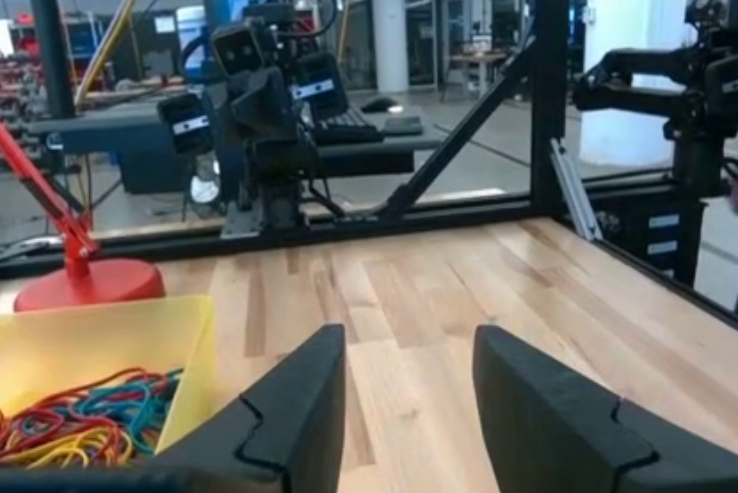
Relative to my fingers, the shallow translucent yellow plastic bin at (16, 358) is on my left.
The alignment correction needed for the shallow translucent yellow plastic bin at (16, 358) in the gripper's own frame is 24.1 cm to the left and 14.4 cm down.
